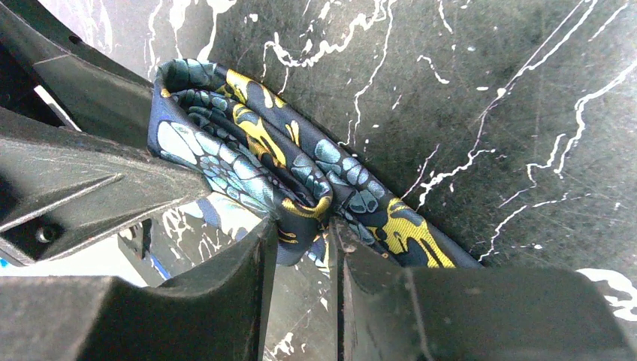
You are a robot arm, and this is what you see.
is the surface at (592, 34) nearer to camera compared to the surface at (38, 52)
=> Yes
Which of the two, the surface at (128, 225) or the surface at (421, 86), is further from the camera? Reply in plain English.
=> Of the two, the surface at (128, 225) and the surface at (421, 86), the farther is the surface at (128, 225).
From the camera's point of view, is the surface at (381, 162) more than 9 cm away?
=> Yes
